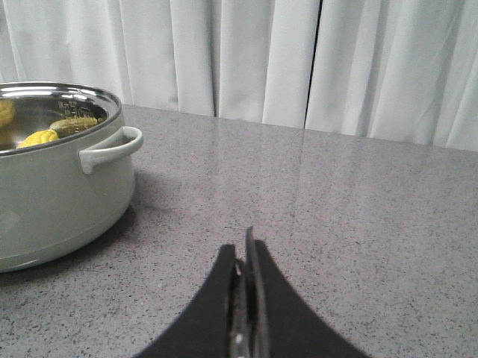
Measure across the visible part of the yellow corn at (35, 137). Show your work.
Real span ~ 4.1 cm
Edge pixels: (23, 141), (56, 133)
Span in the image = sqrt((56 - 23)**2 + (141 - 133)**2) = 34 px
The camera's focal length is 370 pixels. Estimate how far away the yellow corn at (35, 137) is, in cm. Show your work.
Distance from the camera = focal length * real span / span in the image = 370 * 4.1 / 34 = 44.6 cm
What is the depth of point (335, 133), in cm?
75.1
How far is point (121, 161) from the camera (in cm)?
39.7
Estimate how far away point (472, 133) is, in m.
0.68
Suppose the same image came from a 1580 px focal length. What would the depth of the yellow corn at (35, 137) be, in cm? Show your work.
Distance from the camera = focal length * real span / span in the image = 1580 * 4.1 / 34 = 190.5 cm
